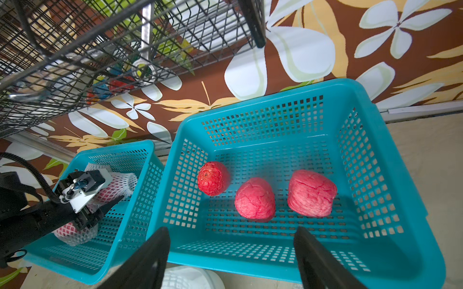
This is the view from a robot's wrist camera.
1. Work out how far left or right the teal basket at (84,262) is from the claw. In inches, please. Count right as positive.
-11.5
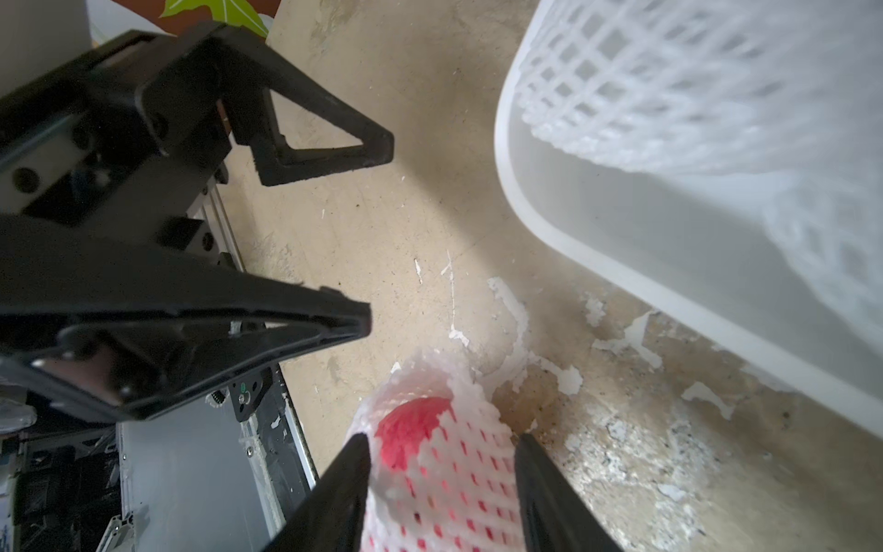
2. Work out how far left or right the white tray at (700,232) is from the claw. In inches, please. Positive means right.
+4.3
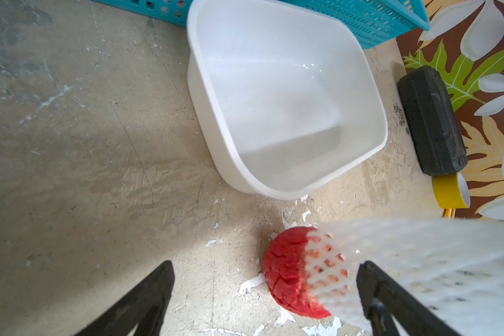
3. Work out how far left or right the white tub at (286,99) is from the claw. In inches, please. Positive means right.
+1.0
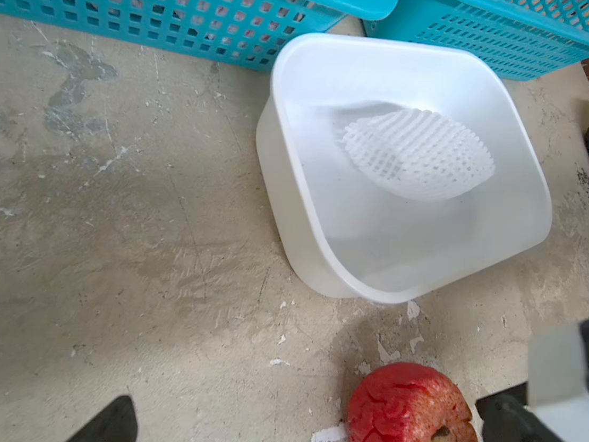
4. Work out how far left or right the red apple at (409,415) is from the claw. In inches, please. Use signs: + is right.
+1.9
